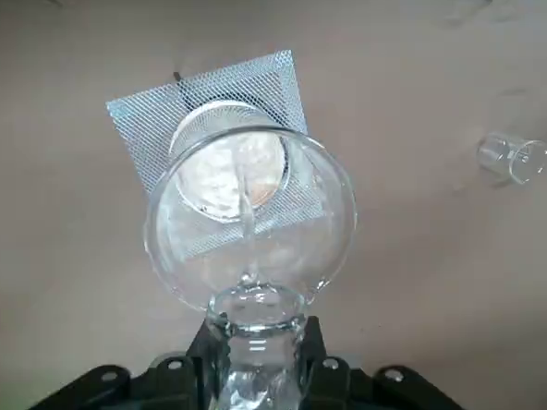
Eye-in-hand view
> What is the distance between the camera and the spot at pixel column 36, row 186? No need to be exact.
14 inches
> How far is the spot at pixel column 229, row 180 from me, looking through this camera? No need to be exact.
10 inches
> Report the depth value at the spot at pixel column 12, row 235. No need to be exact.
15 inches
